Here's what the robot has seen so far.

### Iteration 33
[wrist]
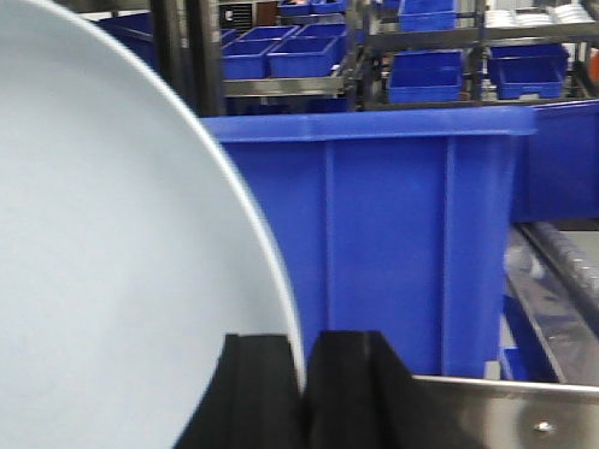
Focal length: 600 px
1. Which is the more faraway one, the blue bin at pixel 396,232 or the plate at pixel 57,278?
Checking the blue bin at pixel 396,232 against the plate at pixel 57,278, the farther from the camera turns out to be the blue bin.
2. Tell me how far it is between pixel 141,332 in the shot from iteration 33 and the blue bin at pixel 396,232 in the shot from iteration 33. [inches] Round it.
Straight-line distance, pixel 141,332 in the shot from iteration 33 to the blue bin at pixel 396,232 in the shot from iteration 33: 8 in.
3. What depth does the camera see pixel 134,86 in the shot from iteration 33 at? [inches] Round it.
From the lens, pixel 134,86 in the shot from iteration 33 is about 6 in away.

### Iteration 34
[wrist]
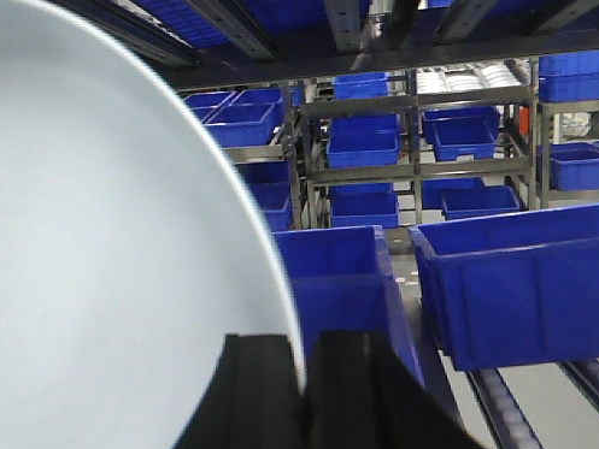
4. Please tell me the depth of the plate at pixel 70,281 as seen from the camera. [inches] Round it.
The distance between the lens and the plate at pixel 70,281 is 7 in.

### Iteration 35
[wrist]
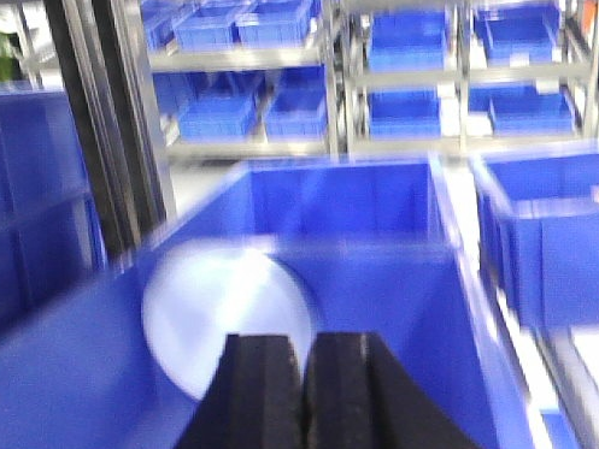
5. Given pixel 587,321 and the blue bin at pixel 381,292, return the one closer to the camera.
Of pixel 587,321 and the blue bin at pixel 381,292, the lower depth value goes to the blue bin at pixel 381,292.
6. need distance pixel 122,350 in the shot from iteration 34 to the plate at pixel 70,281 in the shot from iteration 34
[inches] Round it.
As the crow flies, pixel 122,350 in the shot from iteration 34 to the plate at pixel 70,281 in the shot from iteration 34 is 1 in.
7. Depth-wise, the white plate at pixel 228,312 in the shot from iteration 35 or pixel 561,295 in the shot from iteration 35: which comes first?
Looking at the white plate at pixel 228,312 in the shot from iteration 35 and pixel 561,295 in the shot from iteration 35, the camera sits closer to the white plate at pixel 228,312 in the shot from iteration 35.

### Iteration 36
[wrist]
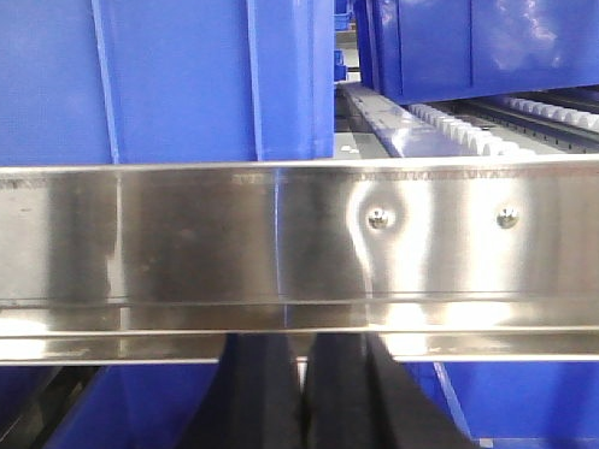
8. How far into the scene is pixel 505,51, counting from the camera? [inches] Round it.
Pixel 505,51 sits 33 in from the camera.
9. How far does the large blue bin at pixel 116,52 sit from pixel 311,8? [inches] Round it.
The 3D distance between pixel 311,8 and the large blue bin at pixel 116,52 comes to 4 in.
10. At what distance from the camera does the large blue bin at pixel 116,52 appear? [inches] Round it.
The range from the camera to the large blue bin at pixel 116,52 is 11 in.
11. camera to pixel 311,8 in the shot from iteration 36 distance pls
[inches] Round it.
The estimated depth of pixel 311,8 in the shot from iteration 36 from the camera is 11 in.
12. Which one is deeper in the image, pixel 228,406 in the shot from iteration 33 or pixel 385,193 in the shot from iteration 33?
Of pixel 385,193 in the shot from iteration 33 and pixel 228,406 in the shot from iteration 33, the one sitting further away is pixel 385,193 in the shot from iteration 33.
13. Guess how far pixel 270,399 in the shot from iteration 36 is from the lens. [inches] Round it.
Pixel 270,399 in the shot from iteration 36 appears at a camera distance of 4 in.
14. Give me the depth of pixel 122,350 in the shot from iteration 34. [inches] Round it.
The distance from the camera to pixel 122,350 in the shot from iteration 34 comes out to 7 in.
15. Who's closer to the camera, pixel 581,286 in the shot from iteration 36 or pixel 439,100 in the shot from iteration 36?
Checking pixel 581,286 in the shot from iteration 36 against pixel 439,100 in the shot from iteration 36, the one with less depth is pixel 581,286 in the shot from iteration 36.
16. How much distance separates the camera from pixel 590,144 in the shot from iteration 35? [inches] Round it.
Measured from the camera, pixel 590,144 in the shot from iteration 35 is 38 in away.
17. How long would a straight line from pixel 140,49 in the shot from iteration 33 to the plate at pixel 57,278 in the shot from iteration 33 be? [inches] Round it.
The real-world distance between pixel 140,49 in the shot from iteration 33 and the plate at pixel 57,278 in the shot from iteration 33 is approximately 41 in.
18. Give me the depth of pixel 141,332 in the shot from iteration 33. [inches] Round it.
The z-distance from the camera to pixel 141,332 in the shot from iteration 33 is 6 in.
